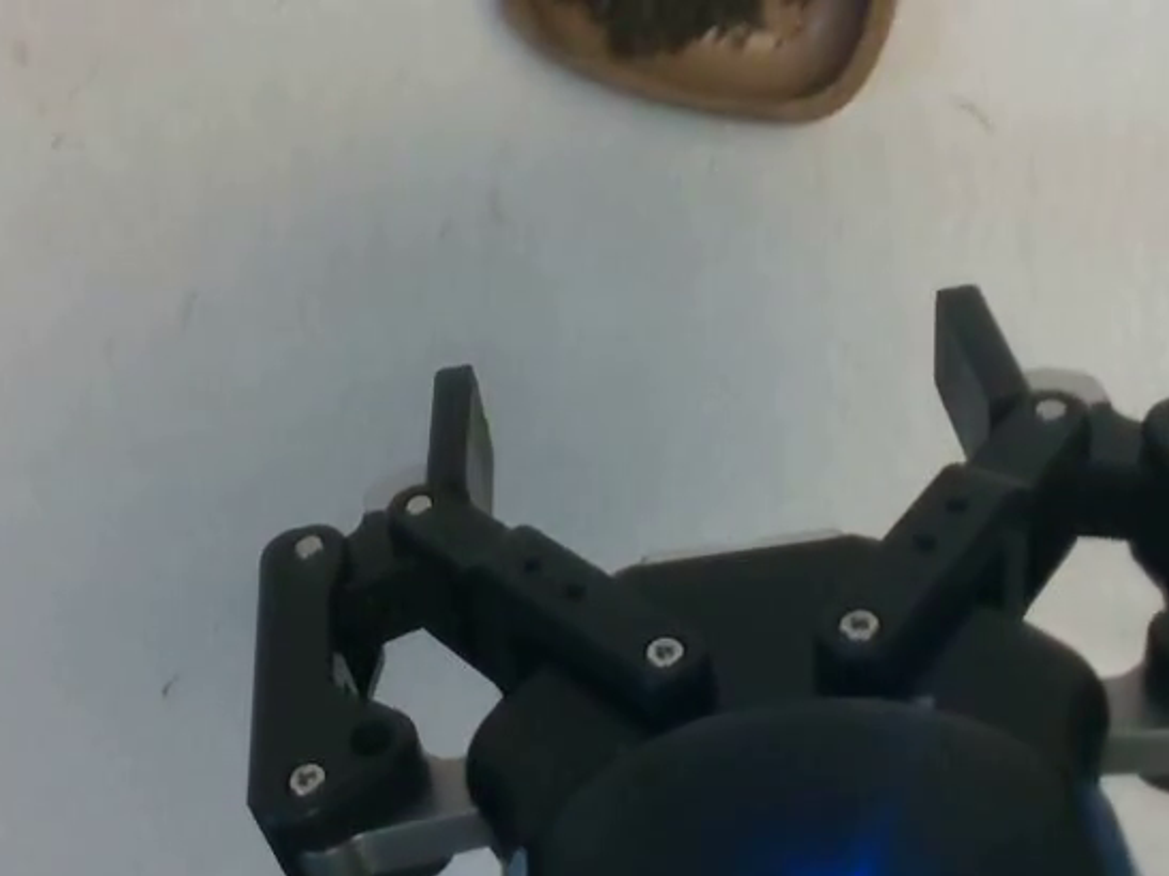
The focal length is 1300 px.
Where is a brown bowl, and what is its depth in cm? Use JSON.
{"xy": [793, 65], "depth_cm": 34.1}
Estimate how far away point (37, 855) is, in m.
0.61
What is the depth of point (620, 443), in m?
0.44
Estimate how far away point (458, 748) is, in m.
0.55
